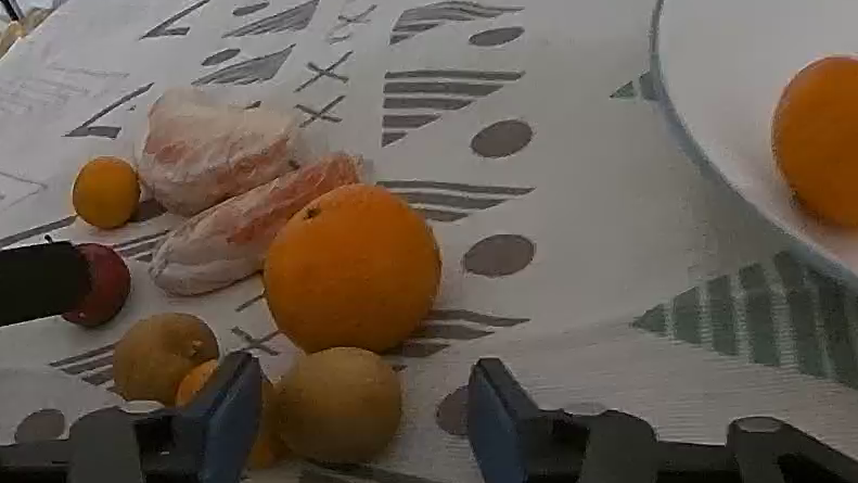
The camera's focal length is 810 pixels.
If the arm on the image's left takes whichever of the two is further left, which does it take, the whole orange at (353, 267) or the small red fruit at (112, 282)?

the small red fruit

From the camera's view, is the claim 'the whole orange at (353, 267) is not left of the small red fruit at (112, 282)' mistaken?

no

